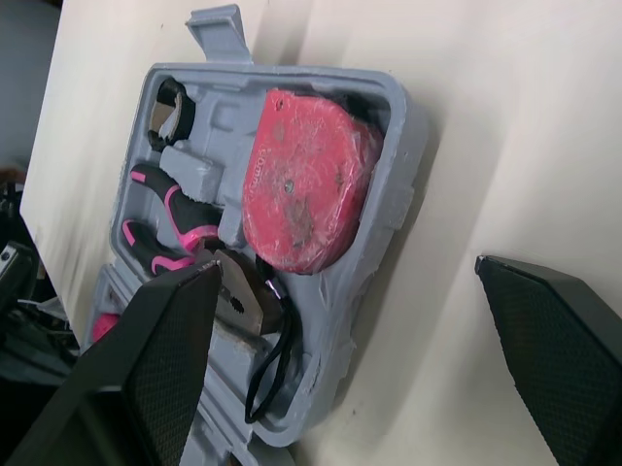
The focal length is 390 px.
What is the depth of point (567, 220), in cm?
8.4
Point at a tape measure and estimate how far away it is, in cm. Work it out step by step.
Location: (302, 180)
Endpoints: (282, 270), (330, 100)
Apparent size = √((330 - 282)² + (270 - 100)²) = 177 px
True size ≈ 5.5 cm
Depth = focal length · true size / apparent size = 390 · 5.5 / 177 = 12.1 cm
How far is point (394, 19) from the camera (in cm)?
12.3
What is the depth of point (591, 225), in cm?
8.0
